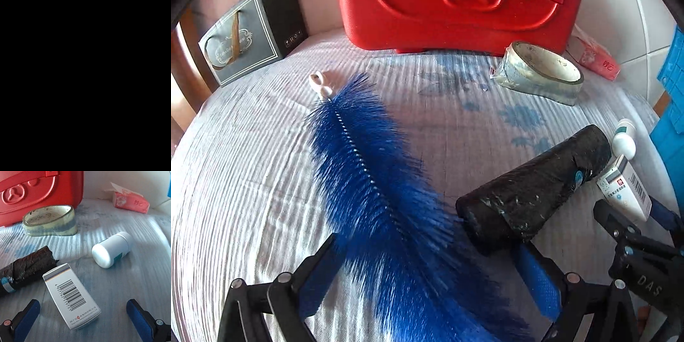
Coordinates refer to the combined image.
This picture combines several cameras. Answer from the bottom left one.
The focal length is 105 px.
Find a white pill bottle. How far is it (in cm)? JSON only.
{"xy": [111, 250], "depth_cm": 11.9}
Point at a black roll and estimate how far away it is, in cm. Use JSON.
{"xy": [14, 276], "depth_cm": 10.4}
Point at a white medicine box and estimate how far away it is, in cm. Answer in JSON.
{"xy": [72, 298], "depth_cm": 8.4}
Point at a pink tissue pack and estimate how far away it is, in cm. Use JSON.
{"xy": [129, 201], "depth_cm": 24.3}
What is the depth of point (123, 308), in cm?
10.5
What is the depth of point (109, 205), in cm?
28.2
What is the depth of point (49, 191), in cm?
15.5
